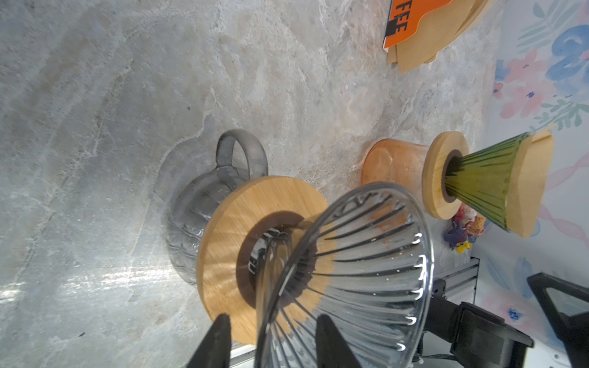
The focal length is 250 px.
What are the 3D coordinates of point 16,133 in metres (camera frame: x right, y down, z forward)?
(-0.184, -0.032, 0.150)

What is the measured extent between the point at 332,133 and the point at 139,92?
8.66 inches

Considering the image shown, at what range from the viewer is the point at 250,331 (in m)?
0.146

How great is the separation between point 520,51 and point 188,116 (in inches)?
32.13

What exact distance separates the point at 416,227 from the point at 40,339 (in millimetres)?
265

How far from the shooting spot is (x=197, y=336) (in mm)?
239

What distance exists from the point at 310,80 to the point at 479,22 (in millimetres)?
496

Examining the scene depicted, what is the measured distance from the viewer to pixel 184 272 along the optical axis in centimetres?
21.7

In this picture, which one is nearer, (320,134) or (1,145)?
(1,145)

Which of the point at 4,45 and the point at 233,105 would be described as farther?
the point at 233,105

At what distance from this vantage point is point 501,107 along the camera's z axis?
674 mm

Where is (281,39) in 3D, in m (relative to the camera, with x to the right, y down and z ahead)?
(-0.015, -0.145, 0.265)

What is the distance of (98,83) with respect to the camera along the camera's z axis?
0.174m

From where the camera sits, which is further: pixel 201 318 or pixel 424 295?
pixel 201 318

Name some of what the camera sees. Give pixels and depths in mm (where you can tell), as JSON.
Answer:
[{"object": "table", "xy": [82, 112], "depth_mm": 170}, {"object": "jug", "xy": [192, 211]}, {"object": "dripper", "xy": [349, 264]}]

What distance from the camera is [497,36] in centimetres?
62.2

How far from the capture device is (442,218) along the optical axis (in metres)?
0.310

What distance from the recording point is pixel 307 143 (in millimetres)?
301
